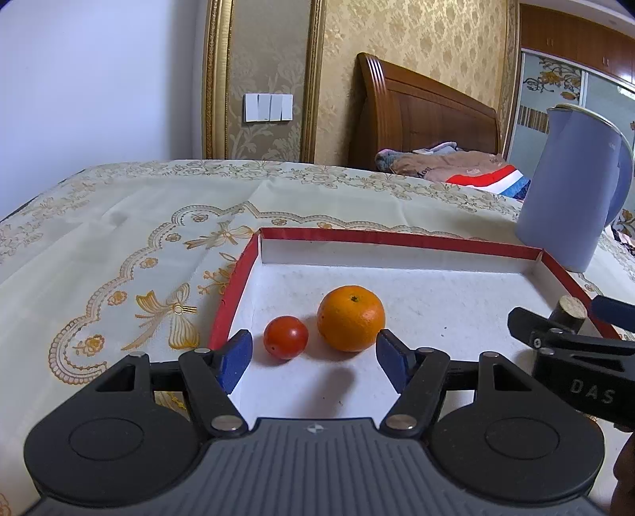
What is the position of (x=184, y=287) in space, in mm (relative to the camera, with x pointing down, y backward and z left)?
(18, -216, 101)

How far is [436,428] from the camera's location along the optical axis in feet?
0.180

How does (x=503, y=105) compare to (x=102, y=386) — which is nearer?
(x=102, y=386)

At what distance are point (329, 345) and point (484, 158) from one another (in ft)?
5.637

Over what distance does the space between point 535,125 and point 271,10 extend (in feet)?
10.789

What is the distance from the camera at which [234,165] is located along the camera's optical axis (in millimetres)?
537

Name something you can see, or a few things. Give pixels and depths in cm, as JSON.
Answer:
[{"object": "small red tomato", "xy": [286, 337], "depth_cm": 16.7}, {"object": "wooden bed headboard", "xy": [429, 115], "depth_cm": 129.3}]

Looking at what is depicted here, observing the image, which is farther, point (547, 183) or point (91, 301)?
point (547, 183)

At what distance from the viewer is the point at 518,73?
7.351 ft

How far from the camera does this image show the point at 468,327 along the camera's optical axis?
0.686ft

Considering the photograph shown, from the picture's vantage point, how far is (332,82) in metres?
0.976

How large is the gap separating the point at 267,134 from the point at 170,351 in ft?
2.802

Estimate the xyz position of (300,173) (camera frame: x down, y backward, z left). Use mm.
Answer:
(-160, -509, 25)

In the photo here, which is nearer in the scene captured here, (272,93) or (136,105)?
(136,105)

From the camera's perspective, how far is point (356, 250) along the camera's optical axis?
259mm

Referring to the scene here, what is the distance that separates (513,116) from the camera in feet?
8.375

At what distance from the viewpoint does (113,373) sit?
7.5 centimetres

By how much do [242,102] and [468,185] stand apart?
2.759ft
